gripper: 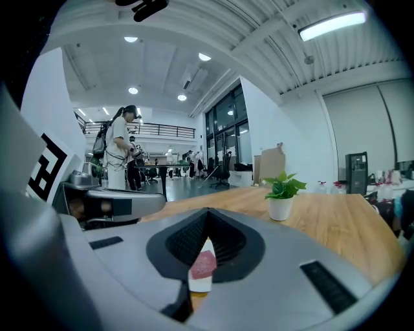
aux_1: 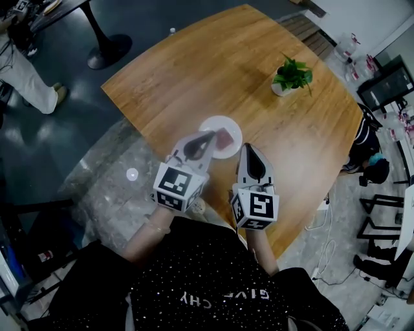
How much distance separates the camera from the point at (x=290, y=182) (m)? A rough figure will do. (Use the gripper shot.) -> About 0.3 m.
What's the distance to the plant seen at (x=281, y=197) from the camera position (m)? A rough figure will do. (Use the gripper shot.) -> About 0.3 m.
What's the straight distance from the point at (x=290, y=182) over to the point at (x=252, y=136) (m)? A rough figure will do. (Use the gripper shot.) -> About 3.2 m.
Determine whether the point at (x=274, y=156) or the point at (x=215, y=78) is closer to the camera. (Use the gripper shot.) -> The point at (x=274, y=156).
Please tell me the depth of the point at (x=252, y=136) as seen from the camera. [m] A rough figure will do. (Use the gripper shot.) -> About 3.1 m.
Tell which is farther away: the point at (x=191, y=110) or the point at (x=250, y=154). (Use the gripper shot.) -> The point at (x=191, y=110).
